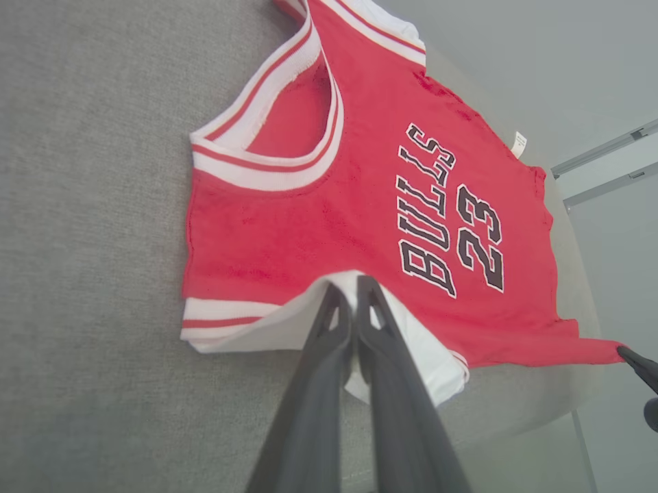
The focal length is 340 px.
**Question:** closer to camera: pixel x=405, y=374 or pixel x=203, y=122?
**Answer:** pixel x=405, y=374

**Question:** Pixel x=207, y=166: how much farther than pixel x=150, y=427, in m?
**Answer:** 0.028 meters

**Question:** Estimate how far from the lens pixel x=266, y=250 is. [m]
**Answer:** 0.175 meters

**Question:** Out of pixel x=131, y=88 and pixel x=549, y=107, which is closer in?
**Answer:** pixel x=131, y=88

